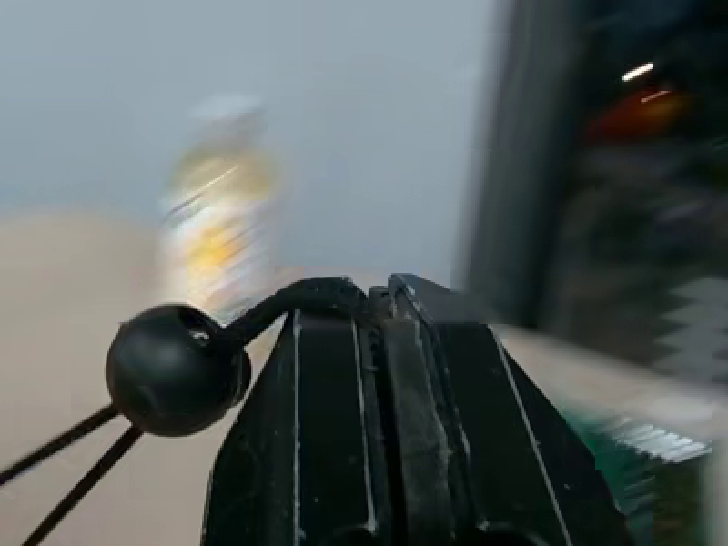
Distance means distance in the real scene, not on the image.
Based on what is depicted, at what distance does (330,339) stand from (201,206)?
374 millimetres

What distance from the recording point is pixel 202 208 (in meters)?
0.438

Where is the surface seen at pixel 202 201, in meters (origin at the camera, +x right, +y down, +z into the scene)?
(-0.100, -0.045, 0.438)

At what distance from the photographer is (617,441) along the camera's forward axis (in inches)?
16.41

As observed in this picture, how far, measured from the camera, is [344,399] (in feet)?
0.229

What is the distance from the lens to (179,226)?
17.50 inches

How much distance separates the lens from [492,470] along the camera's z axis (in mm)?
64

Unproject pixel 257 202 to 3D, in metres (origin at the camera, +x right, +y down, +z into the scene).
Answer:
(-0.068, -0.045, 0.453)

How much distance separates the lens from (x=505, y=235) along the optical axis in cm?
76.8

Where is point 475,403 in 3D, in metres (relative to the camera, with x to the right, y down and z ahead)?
(0.010, 0.012, 0.070)

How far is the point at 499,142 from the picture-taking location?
0.739 m

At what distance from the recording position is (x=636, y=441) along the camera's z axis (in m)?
0.418

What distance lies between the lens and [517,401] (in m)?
0.071
